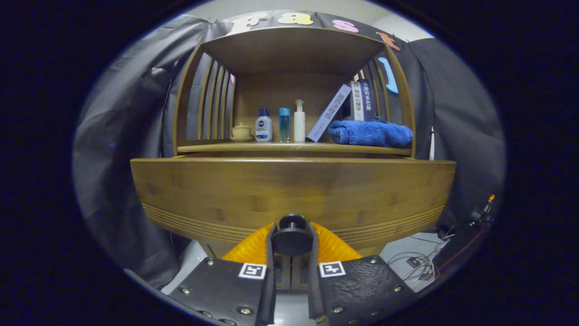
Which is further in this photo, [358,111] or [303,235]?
[358,111]

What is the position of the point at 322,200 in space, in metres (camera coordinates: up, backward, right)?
(-0.035, -0.140, 0.029)

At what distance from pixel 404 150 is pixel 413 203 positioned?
169mm

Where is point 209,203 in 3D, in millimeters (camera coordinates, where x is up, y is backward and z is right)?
(-44, -142, -92)

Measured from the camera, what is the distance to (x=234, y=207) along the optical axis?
0.466ft

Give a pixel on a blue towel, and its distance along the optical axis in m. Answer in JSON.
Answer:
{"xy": [370, 132], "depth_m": 0.254}

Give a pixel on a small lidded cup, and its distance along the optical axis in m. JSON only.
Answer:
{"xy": [240, 131], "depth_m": 0.502}

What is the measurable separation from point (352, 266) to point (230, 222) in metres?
0.133

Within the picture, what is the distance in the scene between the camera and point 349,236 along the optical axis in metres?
0.147

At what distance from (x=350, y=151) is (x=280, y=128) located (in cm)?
33.9

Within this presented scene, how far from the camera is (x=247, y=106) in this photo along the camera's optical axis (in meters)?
0.577

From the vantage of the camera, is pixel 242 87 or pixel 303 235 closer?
pixel 303 235

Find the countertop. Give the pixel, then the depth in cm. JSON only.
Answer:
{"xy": [203, 148], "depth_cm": 27.0}

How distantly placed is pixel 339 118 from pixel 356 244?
542 millimetres

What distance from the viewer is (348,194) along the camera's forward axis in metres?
0.140

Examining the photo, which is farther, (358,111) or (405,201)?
(358,111)

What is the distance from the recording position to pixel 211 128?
418 millimetres

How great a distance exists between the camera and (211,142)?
1.349 feet

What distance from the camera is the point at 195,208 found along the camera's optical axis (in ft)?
0.473

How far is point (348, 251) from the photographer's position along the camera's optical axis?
3.23 inches
